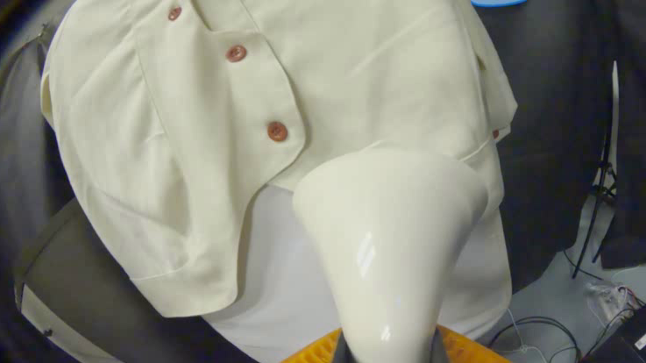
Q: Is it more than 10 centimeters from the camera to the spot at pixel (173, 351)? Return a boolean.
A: True
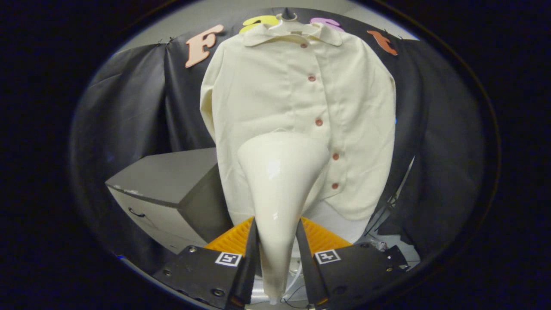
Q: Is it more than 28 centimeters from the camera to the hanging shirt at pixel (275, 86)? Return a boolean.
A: False
